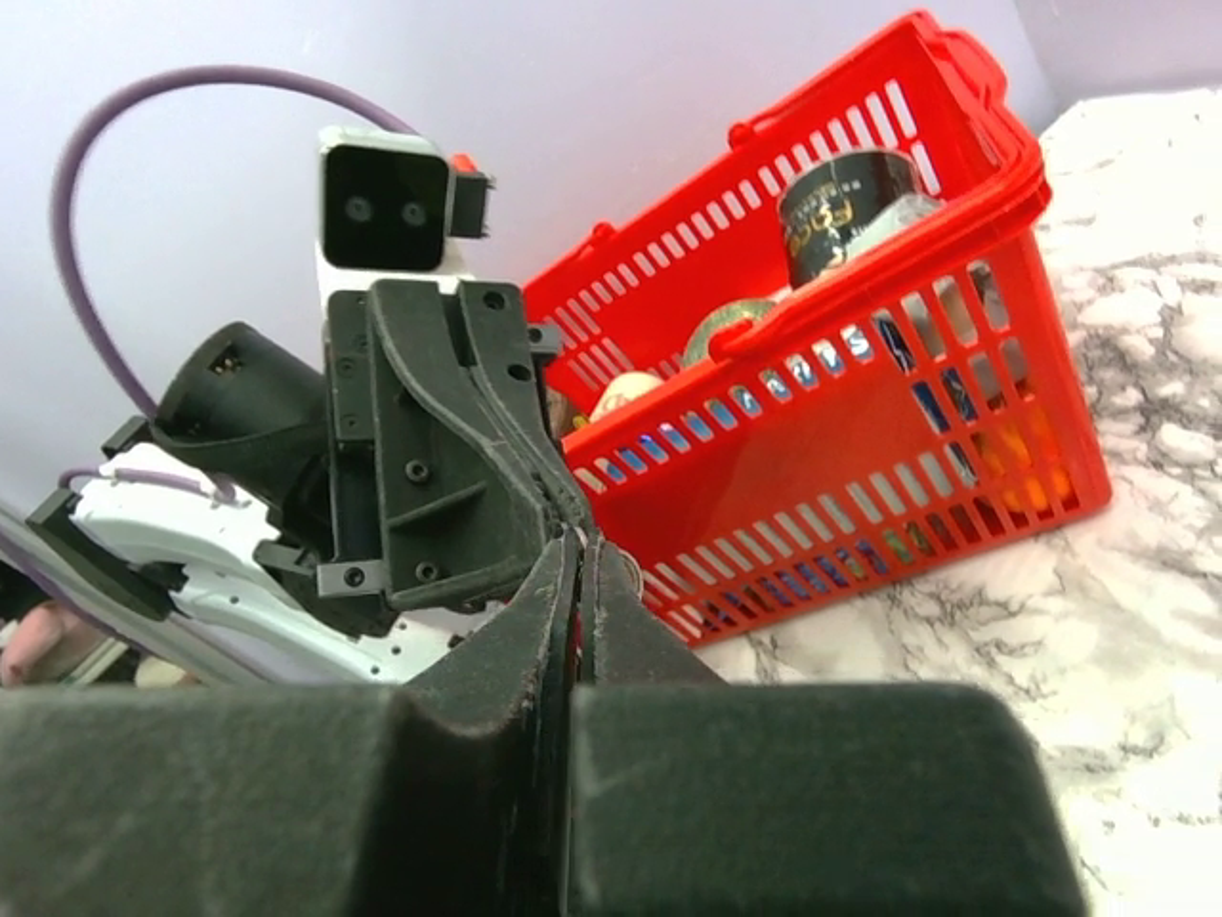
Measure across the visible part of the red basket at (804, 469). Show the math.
True span ≈ 36.3 cm
Edge pixels: (741, 123), (897, 577)
Span in the image = √((897 − 741)² + (577 − 123)²) = 480 px
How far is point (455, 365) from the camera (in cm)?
21.7
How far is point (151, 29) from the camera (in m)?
0.575
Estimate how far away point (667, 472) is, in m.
0.442
